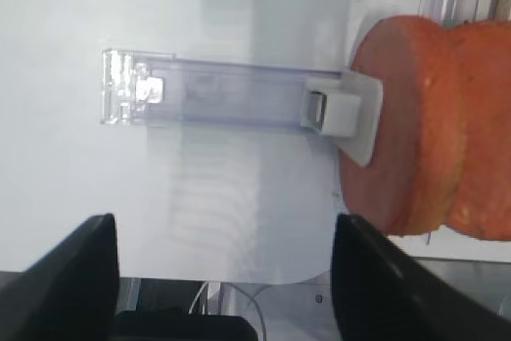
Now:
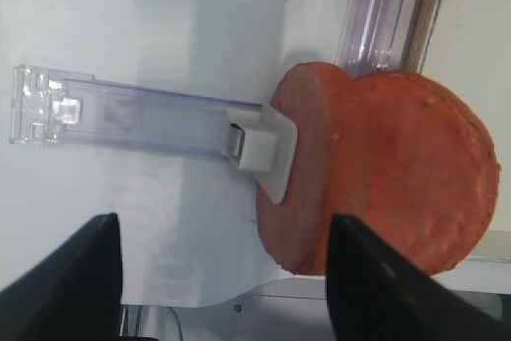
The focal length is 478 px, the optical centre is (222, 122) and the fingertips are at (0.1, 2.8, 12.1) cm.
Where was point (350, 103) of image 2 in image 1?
[441, 47]
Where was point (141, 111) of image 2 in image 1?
[221, 86]
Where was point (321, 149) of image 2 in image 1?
[411, 98]
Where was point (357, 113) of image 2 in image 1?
[449, 57]
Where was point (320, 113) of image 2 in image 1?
[409, 61]
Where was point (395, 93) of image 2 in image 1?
[486, 43]
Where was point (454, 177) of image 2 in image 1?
out of view
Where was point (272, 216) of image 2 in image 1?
[359, 180]
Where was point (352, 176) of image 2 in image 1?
[448, 123]
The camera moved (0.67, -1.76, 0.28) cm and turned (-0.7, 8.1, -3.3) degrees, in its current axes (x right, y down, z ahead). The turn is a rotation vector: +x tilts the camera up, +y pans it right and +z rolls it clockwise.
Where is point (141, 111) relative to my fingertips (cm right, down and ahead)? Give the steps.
Match in image 1: (221, 86)
Lens distortion: small
With the camera's turn undone = (221, 86) rotated by (0.7, -8.1, 3.3) degrees = (155, 78)
Parallax in y = 78 - 111 = -33 px
Pixels from centre = 78 - 122 = -44 px
Depth = (focal length * move down - pixels from centre * move ahead) / parallax = (478 * (-1.76) - (-44) * 0.28) / (-33) = (-841.28 - (-12.32)) / (-33) = -828.96 / (-33) = 25.1 cm
Right of the camera = (x - centre x) * depth / focal length = (141 - 222) * 25.1 / 478 = -4.3 cm
Down from the camera = (y - centre y) * depth / focal length = (111 - 122) * 25.1 / 478 = -0.6 cm
From the fingertips = (right, down, depth) - fingertips = (-4.3, -0.6, 25.1) - (0.1, 2.8, 12.1) = (-4.4, -3.4, 13.0) cm
Between the fingers? no
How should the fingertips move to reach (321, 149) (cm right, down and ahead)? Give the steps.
Match in image 1: (411, 98)
Lens distortion: small
With the camera's turn undone = (411, 98) rotated by (0.7, -8.1, 3.3) degrees = (338, 102)
Parallax in y = 102 - 149 = -47 px
Pixels from centre = 102 - 122 = -20 px
Depth = (focal length * move down - pixels from centre * move ahead) / parallax = (478 * (-1.76) - (-20) * 0.28) / (-47) = (-841.28 - (-5.6)) / (-47) = -835.68 / (-47) = 17.8 cm
Right of the camera = (x - centre x) * depth / focal length = (321 - 222) * 17.8 / 478 = 3.7 cm
Down from the camera = (y - centre y) * depth / focal length = (149 - 122) * 17.8 / 478 = 1.0 cm
From the fingertips = (right, down, depth) - fingertips = (3.7, 1.0, 17.8) - (0.1, 2.8, 12.1) = (3.6, -1.8, 5.7) cm
Between the fingers? no
